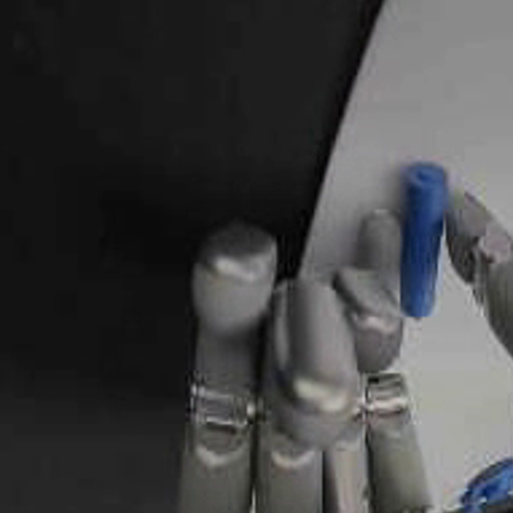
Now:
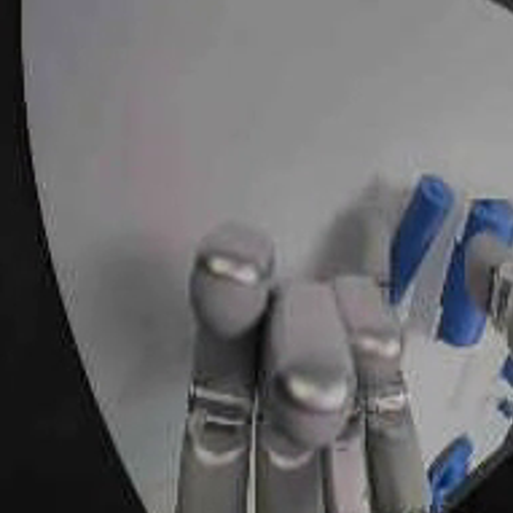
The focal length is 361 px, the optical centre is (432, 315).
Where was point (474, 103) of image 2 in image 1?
out of view
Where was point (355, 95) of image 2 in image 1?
out of view
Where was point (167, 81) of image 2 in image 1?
[497, 29]
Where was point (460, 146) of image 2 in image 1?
out of view
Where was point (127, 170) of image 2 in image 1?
[439, 71]
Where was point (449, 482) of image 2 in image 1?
[495, 491]
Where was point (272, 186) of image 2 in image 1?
out of view
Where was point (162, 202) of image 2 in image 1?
[449, 115]
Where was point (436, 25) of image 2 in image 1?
out of view
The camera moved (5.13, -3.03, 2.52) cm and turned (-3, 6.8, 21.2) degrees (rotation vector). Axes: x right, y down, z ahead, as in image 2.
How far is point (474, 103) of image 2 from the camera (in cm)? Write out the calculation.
Match in image 1: out of view, so can't triangulate
Estimated depth ≈ 15.0 cm
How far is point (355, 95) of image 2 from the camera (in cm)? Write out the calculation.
Match in image 1: out of view, so can't triangulate
Estimated depth ≈ 11.4 cm
